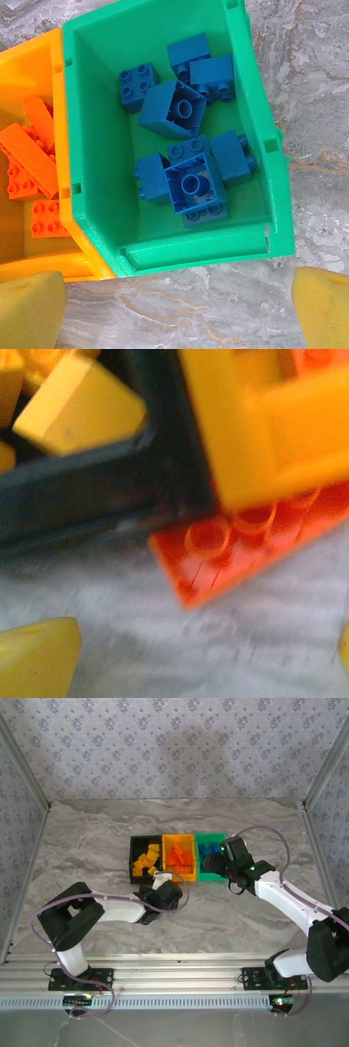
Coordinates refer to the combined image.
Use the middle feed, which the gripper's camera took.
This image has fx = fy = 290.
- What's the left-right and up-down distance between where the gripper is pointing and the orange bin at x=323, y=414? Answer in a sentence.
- To center the orange bin at x=323, y=414 on the tool axis, the gripper moves 2.5 centimeters to the right and 6.6 centimeters up.
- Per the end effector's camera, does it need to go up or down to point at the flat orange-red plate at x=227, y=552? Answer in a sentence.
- As shown by the wrist cam, the gripper reaches the flat orange-red plate at x=227, y=552 in aim by moving up.
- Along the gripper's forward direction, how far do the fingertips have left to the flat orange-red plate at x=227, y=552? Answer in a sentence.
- The fingertips would draw level with the flat orange-red plate at x=227, y=552 after a forward move of 0.6 centimeters.
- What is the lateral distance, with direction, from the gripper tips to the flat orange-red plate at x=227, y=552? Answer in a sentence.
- Taken left-right from the claw, the flat orange-red plate at x=227, y=552 is located 0.4 centimeters to the right.
